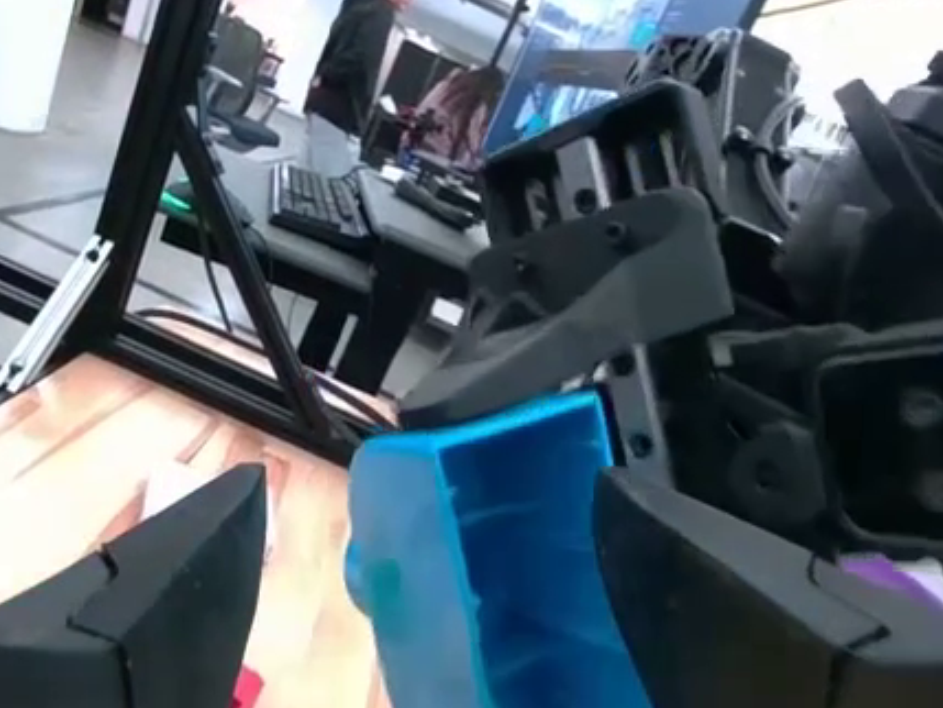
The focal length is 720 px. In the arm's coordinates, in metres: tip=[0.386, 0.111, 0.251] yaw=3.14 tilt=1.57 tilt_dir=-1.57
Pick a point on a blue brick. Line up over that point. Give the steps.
Blue brick: pixel (486, 568)
Where the gripper would land: (431, 500)
Offset right in the image ≈ 0.022 m
Offset up in the image ≈ 0.018 m (as if seen from straight overhead; perspective puts the point's pixel below the landing spot)
Image right, in the arm's axes = (cos(yaw), sin(yaw)) = (cos(3.14), sin(3.14)) = (-1.000, 0.002)
Image up, in the arm's axes = (-sin(yaw), cos(yaw)) = (-0.002, -1.000)
Move = offset right * image right + offset up * image up = 0.022 * (-1.000, 0.002) + 0.018 * (-0.002, -1.000) = (-0.022, -0.018) m
New position = tip + move = (0.386, 0.111) + (-0.022, -0.018) = (0.364, 0.093) m
Length of the move = sqrt((-0.022)^2 + (-0.018)^2) = 0.028 m
Lined up before the move (within 0.02 m)? 0.028 >= 0.02, so no
